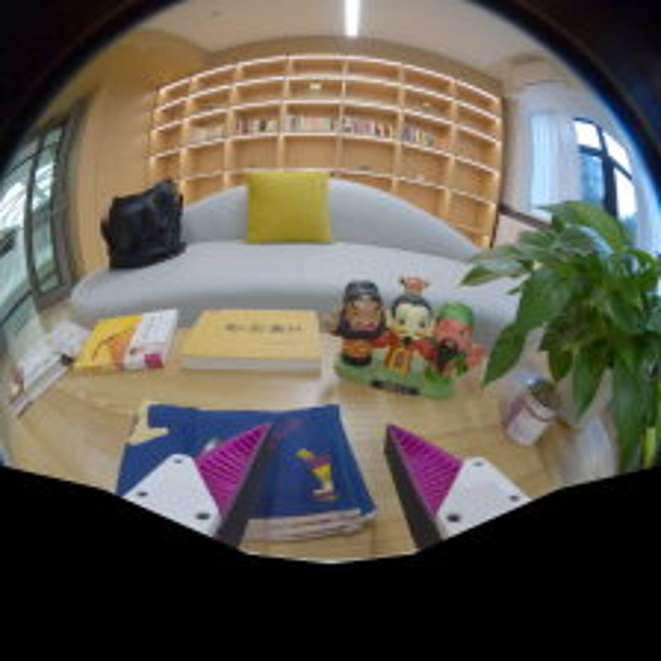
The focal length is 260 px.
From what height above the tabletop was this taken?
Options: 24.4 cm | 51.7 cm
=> 24.4 cm
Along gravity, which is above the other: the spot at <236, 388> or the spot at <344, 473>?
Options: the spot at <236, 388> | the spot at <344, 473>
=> the spot at <344, 473>
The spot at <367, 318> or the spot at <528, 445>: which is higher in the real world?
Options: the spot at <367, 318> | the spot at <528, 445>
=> the spot at <367, 318>
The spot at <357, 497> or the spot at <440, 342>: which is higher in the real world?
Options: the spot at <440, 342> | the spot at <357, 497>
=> the spot at <440, 342>
